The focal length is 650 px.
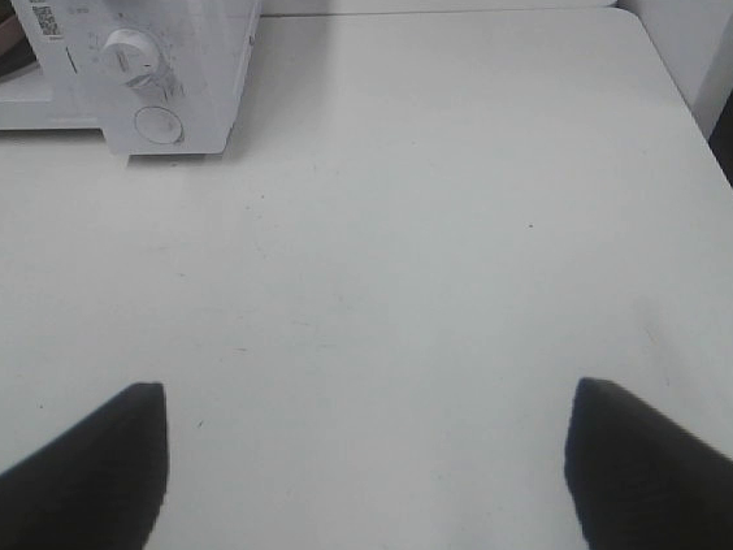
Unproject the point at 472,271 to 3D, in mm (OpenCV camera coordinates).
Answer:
(75, -3, 459)

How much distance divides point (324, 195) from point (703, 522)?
0.447 meters

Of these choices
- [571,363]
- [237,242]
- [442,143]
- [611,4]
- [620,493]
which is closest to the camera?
[620,493]

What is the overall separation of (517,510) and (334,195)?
0.880ft

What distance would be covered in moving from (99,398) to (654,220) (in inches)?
15.96

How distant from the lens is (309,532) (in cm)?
34.9

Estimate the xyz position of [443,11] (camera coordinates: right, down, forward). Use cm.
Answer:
(8.2, -28.0, 68.3)

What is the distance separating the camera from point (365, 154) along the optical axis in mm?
543

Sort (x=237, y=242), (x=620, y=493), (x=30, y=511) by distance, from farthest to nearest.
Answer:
1. (x=237, y=242)
2. (x=620, y=493)
3. (x=30, y=511)

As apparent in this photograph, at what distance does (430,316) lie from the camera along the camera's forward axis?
1.424ft

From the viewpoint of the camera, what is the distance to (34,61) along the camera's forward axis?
565 millimetres

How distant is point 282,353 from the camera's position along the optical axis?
42.0cm

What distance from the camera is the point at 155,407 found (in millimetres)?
113

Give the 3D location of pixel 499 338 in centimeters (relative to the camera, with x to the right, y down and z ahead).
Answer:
(8.6, 4.1, 42.1)

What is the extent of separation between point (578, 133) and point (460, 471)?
32.3 centimetres

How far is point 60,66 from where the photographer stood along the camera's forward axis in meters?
0.463

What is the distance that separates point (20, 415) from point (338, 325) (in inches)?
7.89

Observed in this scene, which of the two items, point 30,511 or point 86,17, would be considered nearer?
point 30,511

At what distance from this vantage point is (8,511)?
0.249 ft

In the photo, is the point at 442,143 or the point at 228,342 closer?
the point at 228,342

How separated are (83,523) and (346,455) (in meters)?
0.297

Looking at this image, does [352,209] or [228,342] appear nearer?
[228,342]

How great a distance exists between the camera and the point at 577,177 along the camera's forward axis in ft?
1.699
